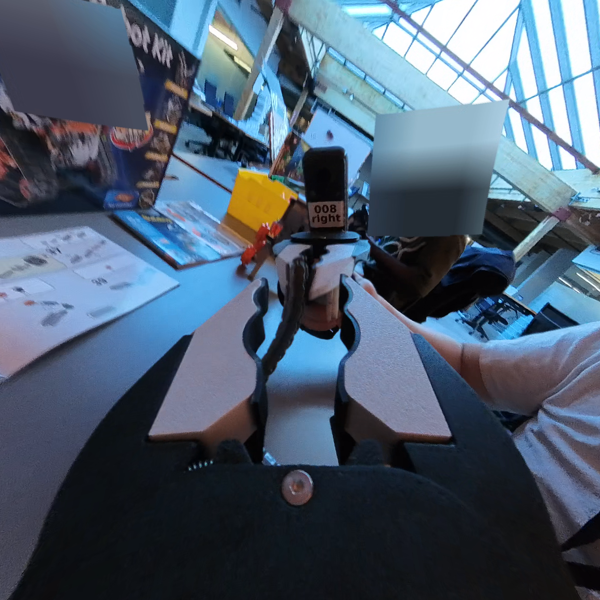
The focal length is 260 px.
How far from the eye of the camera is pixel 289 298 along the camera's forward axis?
158 mm

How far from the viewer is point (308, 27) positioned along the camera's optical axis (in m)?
4.799

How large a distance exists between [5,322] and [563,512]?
48.2 centimetres

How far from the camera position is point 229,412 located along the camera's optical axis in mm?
68

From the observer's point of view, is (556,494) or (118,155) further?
(118,155)

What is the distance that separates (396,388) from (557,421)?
35.4 centimetres

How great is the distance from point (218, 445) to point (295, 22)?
693.3 centimetres

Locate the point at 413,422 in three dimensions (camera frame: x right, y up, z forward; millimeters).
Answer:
(28, -30, 64)

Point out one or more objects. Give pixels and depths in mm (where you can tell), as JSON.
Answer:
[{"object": "grey table", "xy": [92, 380], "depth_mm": 191}, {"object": "printed box", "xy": [154, 124]}, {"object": "yellow bin", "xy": [259, 203], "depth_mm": 616}, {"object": "open instruction booklet", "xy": [58, 288], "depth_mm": 231}, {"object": "small red-and-dark brick model", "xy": [259, 243], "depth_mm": 479}, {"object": "black linked track chain", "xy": [290, 315]}]

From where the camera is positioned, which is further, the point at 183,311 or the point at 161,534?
the point at 183,311

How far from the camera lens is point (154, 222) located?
0.409 m

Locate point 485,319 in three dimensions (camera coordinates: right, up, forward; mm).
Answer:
(3322, -355, 4638)

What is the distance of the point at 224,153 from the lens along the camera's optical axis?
4.842m

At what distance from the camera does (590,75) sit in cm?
443.5

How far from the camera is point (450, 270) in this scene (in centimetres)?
128.5

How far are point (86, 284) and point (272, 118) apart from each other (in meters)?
1.287

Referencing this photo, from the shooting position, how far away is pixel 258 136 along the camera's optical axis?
4407 millimetres

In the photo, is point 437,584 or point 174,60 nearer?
point 437,584
